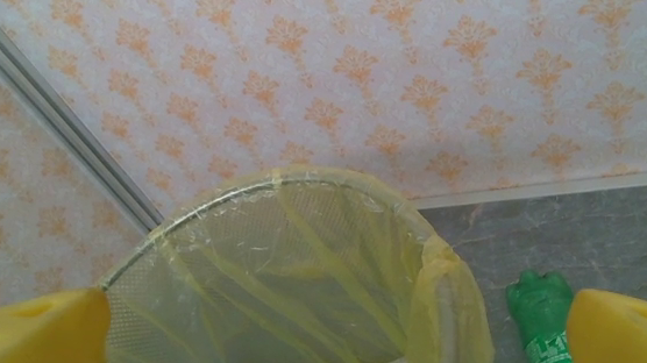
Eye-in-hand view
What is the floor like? It is a grey floor with a marbled, stone-like look.
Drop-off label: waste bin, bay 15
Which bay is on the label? Bay 15
wrist camera vertical offset from the tool axis to the green bottle at pixel x=546, y=336 To line the gripper up with the green bottle at pixel x=546, y=336 in its own frame, it must move 25.6 centimetres down.
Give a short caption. Lined mesh bin beside a patterned wall
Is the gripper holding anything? No, nothing is visible between the yellow fingers.
Sideways, where's the green bottle at pixel x=546, y=336 compared to the fingertips? Taken left-right from the claw, the green bottle at pixel x=546, y=336 is located 18.2 centimetres right.
